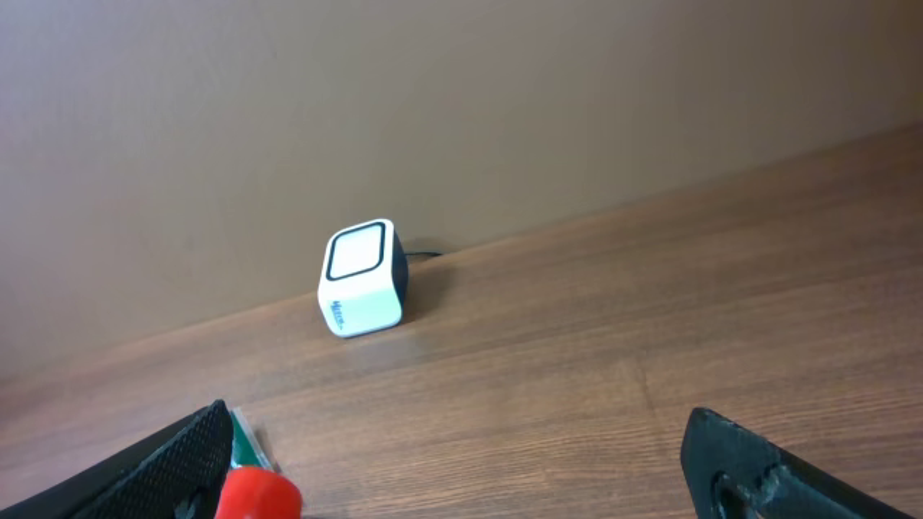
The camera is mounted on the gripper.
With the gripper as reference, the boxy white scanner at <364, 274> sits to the left.
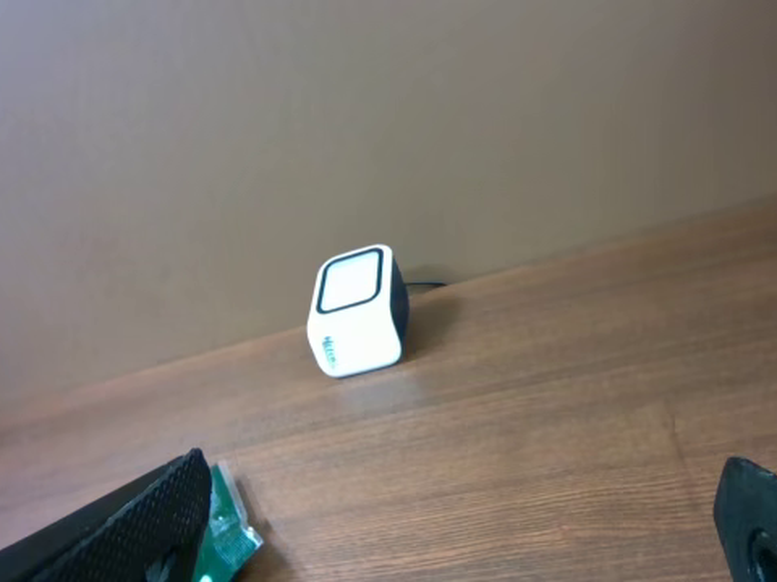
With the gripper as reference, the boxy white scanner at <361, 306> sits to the left.
